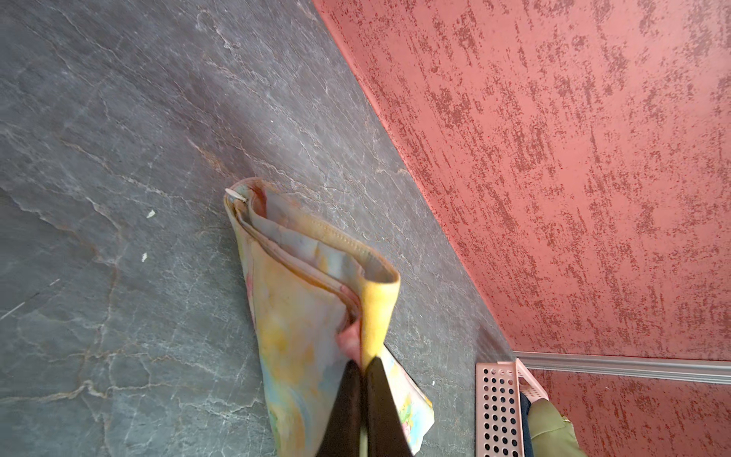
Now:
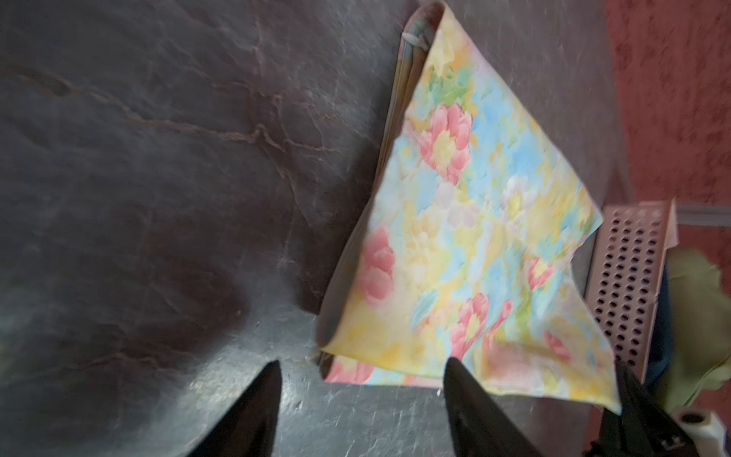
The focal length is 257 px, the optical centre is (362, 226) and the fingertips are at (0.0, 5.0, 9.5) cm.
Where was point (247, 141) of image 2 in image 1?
[68, 398]
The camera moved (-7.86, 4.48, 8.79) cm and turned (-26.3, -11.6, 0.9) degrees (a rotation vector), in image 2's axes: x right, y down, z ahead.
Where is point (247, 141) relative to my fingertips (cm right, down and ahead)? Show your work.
Same point in image 1: (68, 398)
Lens distortion: small, but non-square pixels can throw off triangulation
Depth by eye ≈ 10.6 cm
Right of the camera ≈ -4.7 cm
Down from the camera ≈ -3.3 cm
From the fingertips = (right, down, depth) - fingertips = (-4.7, -3.3, 10.6) - (0.0, 5.0, 9.5) = (-4.7, -8.3, 1.1) cm
Would closing now pinch that exact spot? no
